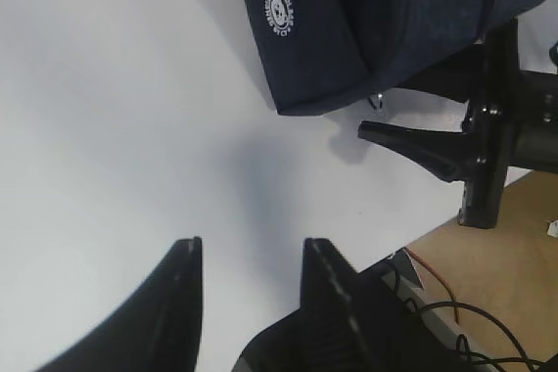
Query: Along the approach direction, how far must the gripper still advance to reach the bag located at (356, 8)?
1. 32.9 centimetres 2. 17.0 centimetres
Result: 2
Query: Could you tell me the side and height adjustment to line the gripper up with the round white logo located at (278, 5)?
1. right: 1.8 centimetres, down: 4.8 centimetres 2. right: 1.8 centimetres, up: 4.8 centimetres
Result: 2
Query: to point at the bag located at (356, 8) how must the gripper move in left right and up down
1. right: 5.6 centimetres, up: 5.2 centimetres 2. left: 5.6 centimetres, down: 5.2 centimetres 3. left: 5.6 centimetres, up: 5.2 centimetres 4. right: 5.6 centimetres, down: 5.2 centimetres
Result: 1
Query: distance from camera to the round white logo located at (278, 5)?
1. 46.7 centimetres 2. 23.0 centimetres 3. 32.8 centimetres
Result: 3
